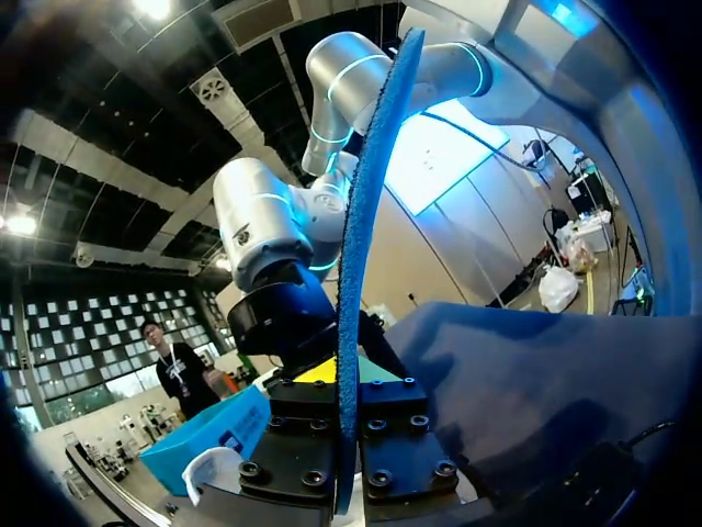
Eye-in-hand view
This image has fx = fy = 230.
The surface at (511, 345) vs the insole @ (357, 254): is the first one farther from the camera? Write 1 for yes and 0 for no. 1
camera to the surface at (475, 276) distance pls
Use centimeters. 195.5 centimeters
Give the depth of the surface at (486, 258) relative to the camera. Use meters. 1.980 meters
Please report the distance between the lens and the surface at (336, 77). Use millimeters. 253 millimeters
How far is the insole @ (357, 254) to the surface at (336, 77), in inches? 13.2 inches
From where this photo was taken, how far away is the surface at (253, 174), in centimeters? 27.0 centimeters
